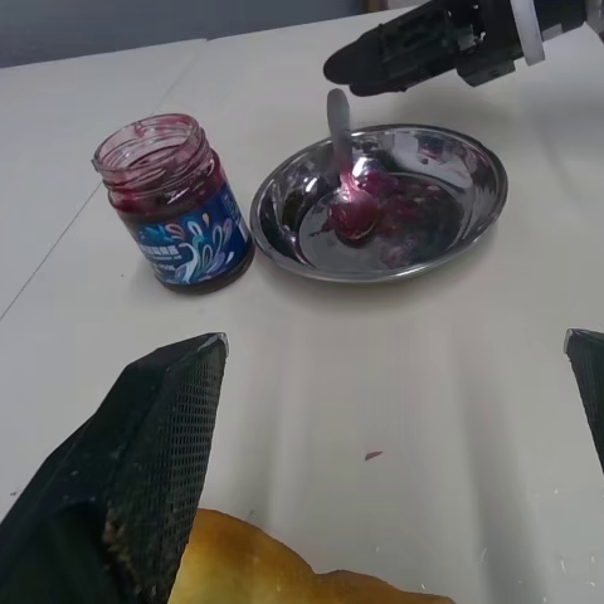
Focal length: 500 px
the jam at (160, 169) overall length = 3.5 in
the jam at (160, 169) grip opening = 2.0 in
Euclidean distance the spoon at (352, 208) to the bread slice at (233, 565) = 7.7 in
farther from lens, the spoon or the bread slice = the spoon
the jam at (160, 169) range from camera = 8.8 in
